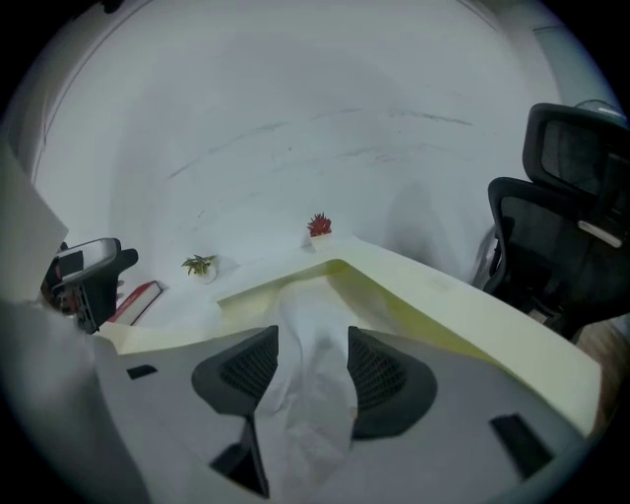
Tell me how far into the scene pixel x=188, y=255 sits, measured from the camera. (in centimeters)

around 36.4 centimeters

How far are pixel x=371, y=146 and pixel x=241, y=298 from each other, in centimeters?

around 43.2 centimeters

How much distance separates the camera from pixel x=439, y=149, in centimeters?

around 32.4 centimeters

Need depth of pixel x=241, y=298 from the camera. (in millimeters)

around 185 millimeters

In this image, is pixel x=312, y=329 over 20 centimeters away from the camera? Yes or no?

no

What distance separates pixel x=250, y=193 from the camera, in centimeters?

around 33.0 centimeters

